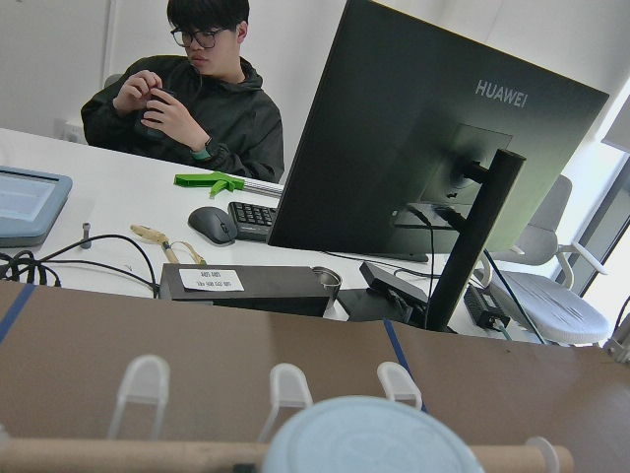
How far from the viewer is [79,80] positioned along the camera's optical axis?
2.078 meters

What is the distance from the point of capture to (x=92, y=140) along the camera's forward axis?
4.141 ft

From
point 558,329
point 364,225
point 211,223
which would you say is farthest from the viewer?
point 558,329

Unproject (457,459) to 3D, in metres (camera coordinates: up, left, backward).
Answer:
(-0.075, -0.047, -0.152)

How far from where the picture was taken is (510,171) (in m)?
0.593

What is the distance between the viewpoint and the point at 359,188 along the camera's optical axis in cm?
60.5

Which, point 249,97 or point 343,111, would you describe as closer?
point 343,111

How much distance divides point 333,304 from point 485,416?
0.330 m

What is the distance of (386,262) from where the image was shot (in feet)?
3.157

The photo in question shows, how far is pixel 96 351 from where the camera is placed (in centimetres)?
40.8

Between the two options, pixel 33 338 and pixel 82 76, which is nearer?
pixel 33 338

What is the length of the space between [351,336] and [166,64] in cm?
109.5

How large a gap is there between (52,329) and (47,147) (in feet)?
2.353

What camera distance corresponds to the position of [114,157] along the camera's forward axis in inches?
40.79

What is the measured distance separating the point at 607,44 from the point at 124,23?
6.628 feet

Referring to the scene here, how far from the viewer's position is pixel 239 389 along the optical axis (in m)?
0.417

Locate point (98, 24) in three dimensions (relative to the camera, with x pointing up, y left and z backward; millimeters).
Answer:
(924, 953, -1990)

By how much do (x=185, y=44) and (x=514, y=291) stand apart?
57.28 inches

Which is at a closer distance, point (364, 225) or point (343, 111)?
point (343, 111)

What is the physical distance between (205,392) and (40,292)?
20.0cm

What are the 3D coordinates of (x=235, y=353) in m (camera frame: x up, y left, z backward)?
(-0.118, 0.081, -0.456)

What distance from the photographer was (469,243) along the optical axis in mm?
640

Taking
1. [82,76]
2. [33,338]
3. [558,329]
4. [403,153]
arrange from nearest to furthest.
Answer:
[33,338], [403,153], [558,329], [82,76]
